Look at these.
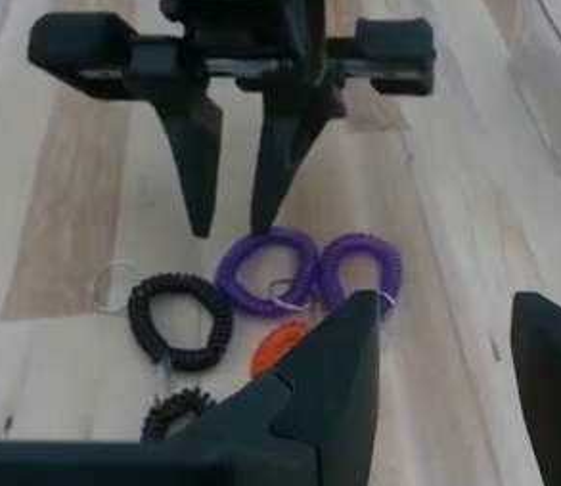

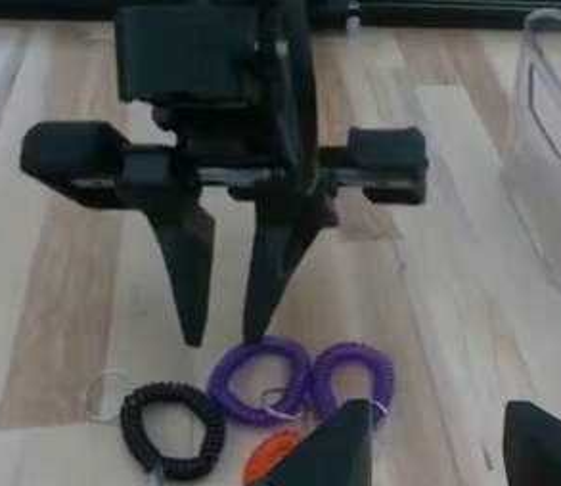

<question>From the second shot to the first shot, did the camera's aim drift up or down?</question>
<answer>Down</answer>
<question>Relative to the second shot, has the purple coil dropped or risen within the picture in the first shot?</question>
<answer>Risen</answer>
